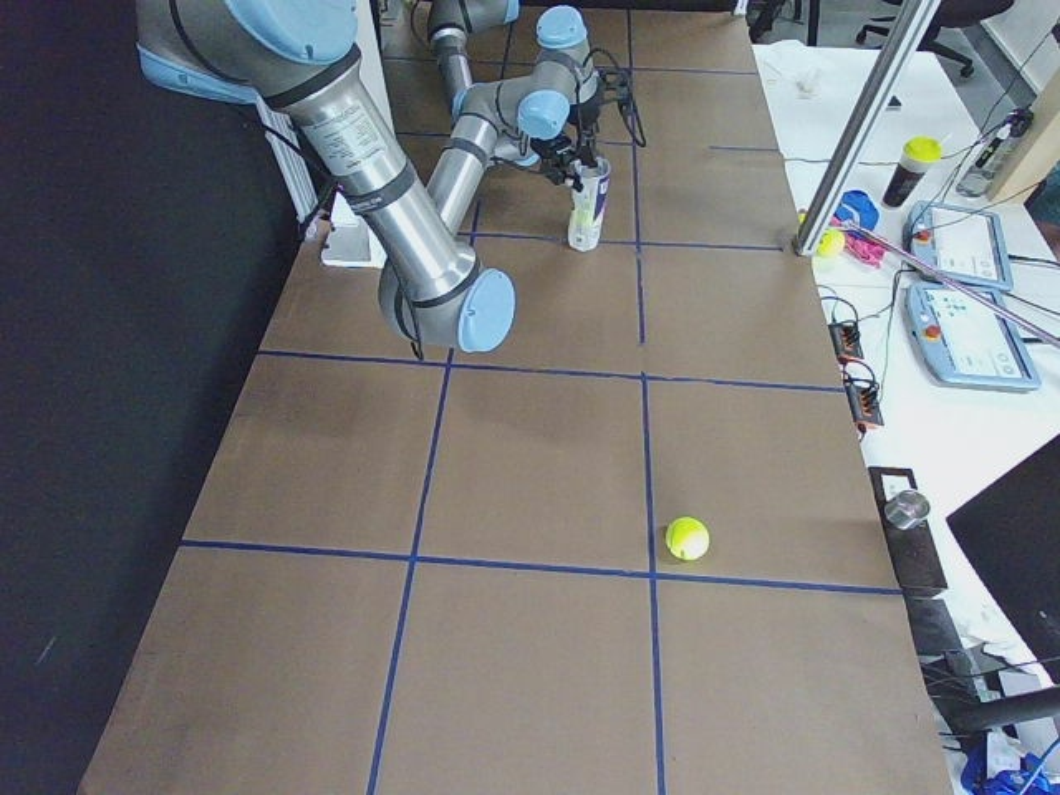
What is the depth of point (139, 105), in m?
0.946
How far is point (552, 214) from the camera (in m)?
1.523
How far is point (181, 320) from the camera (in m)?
1.136
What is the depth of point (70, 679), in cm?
93.8
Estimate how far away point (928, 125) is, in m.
1.944
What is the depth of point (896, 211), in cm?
168.9
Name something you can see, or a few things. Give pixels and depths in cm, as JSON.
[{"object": "blue cloth", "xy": [853, 206], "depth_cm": 167.4}, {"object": "small metal cup", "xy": [906, 509], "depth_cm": 108.1}, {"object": "aluminium frame post", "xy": [908, 32], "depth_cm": 102.6}, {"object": "reacher grabber stick", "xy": [1054, 338], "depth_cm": 138.6}, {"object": "dark bottle yellow lid", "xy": [920, 151], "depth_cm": 156.1}]
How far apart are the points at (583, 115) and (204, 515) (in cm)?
98.1
